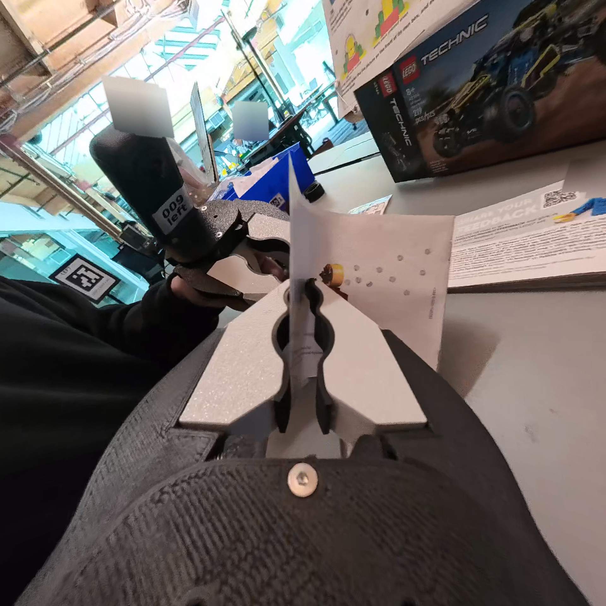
The booklet at (377, 272) is at a depth of 15.0 cm.
The distance separating point (476, 23) and the leaflet at (524, 242) is roughly 19.3 cm.
The camera sees the leaflet at (524, 242) at a depth of 19.2 cm.
The range from the camera to point (476, 23) is 21.5 cm.
The camera's distance to point (572, 471) comes out to 11.3 cm.
Of point (502, 276) and point (201, 372), the one sitting further away is point (502, 276).
